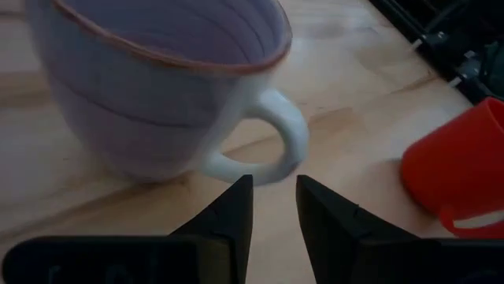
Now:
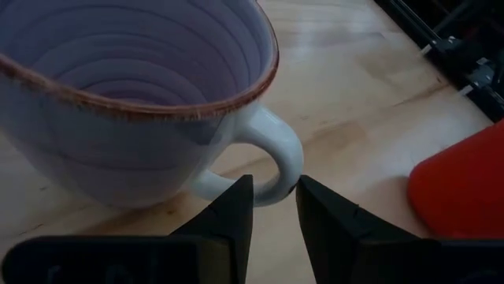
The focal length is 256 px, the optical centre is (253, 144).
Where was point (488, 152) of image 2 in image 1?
[472, 130]
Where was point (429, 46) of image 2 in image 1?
[419, 40]
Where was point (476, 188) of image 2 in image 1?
[461, 163]
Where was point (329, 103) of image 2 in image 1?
[325, 91]
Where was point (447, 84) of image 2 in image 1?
[437, 76]
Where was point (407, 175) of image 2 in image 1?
[400, 157]
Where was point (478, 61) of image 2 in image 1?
[465, 54]
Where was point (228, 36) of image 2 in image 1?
[238, 15]
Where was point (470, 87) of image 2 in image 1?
[459, 79]
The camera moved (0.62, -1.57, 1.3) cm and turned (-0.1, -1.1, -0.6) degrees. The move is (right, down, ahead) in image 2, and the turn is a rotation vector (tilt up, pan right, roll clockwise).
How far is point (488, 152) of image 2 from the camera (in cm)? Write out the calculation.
Match in image 1: (472, 130)
Lens distortion: small
Without the rotation = (472, 130) rotated by (0.1, 1.1, 0.6) degrees = (481, 132)
Disparity in y = 132 − 152 = -20 px
Pixels from centre = 132 − 144 = -12 px
Depth = (focal length × move down − pixels from centre × move ahead) ÷ disparity = (256 × (-1.57) − (-12) × 1.3) ÷ (-20) = (-401.92 − (-15.6)) ÷ (-20) = -386.32 ÷ (-20) = 19.3 cm
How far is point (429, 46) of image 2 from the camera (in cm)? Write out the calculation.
Match in image 1: (419, 40)
Lens distortion: small
Without the rotation = (419, 40) rotated by (0.1, 1.1, 0.6) degrees = (427, 40)
Disparity in y = 40 − 46 = -6 px, too small to triangulate
Estimated depth ≈ 50.4 cm
